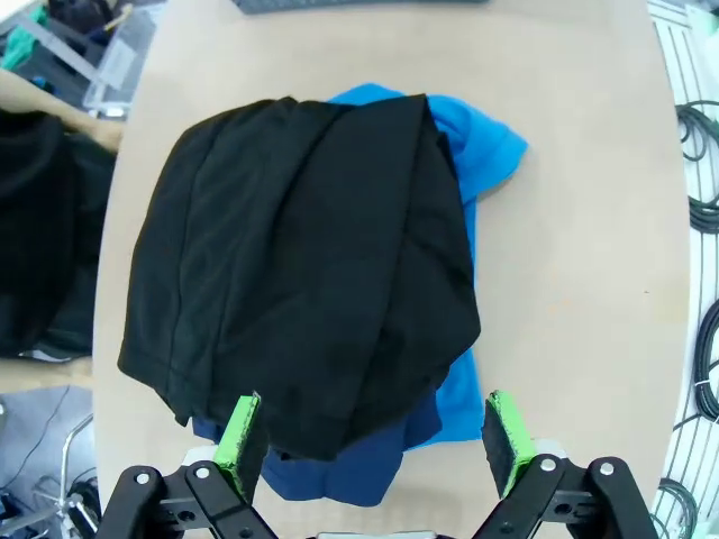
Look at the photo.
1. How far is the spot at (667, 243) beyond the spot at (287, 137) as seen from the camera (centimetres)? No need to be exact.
7 cm
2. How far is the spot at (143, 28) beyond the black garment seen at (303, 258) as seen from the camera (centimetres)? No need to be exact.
129 cm
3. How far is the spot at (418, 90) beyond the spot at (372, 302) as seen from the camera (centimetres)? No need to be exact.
14 cm
